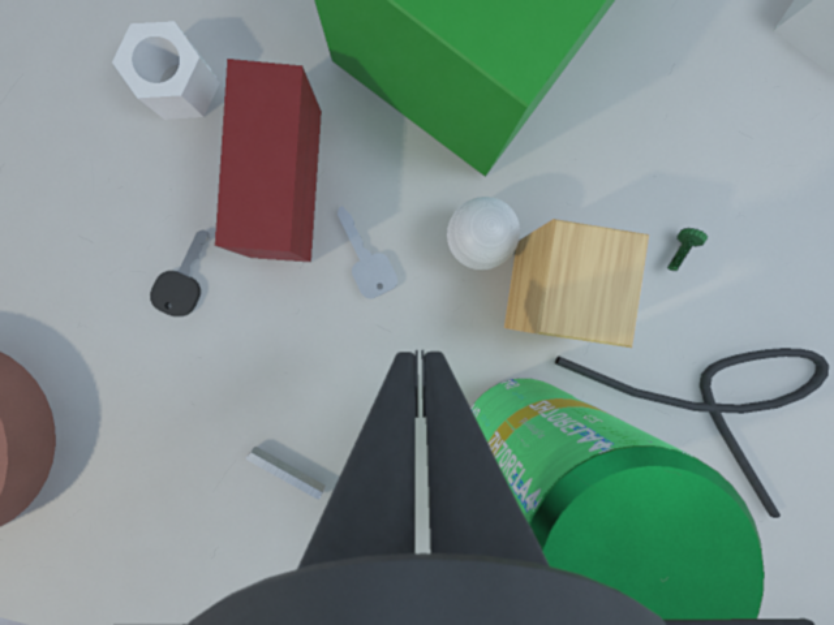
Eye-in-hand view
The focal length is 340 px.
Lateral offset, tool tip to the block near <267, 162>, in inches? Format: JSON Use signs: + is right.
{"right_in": -2.8}
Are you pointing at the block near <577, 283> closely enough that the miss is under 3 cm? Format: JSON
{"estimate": false}
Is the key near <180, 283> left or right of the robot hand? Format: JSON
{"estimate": "left"}
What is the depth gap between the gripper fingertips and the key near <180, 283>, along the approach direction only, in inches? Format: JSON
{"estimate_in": 2.9}
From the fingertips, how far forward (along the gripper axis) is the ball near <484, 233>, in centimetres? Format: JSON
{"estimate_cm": 5.9}
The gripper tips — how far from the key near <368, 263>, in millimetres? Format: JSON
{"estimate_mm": 89}
